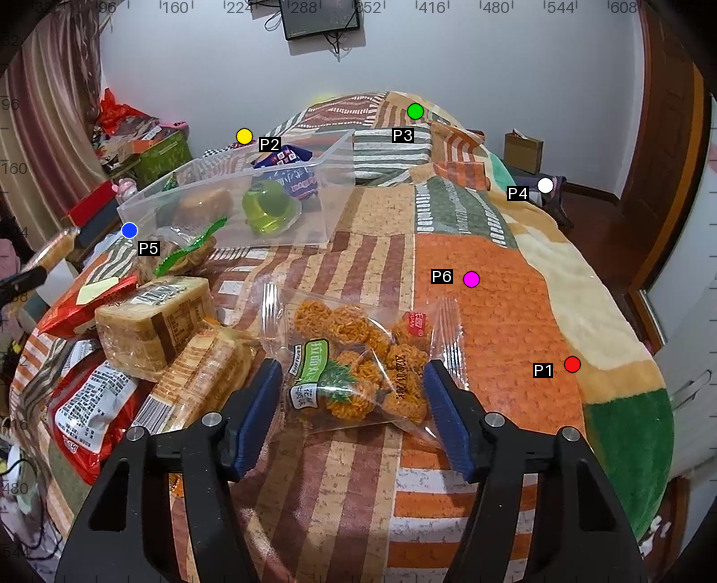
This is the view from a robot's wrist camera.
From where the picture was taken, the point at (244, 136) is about 57.9 inches away.
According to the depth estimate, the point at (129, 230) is 9.6 inches from the camera.
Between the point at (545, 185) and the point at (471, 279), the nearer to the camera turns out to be the point at (471, 279).
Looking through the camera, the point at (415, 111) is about 23.3 inches away.
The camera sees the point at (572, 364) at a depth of 4.8 inches.
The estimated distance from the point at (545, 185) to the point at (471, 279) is 55.0 inches.
